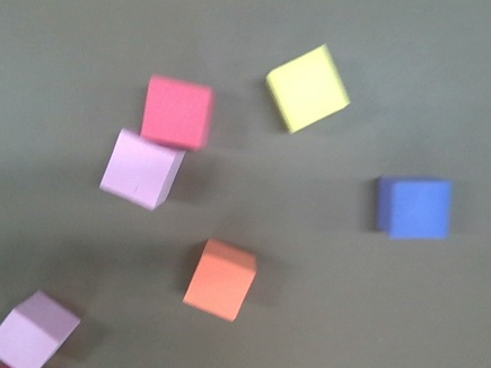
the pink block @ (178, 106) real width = 64 mm
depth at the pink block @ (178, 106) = 428 mm
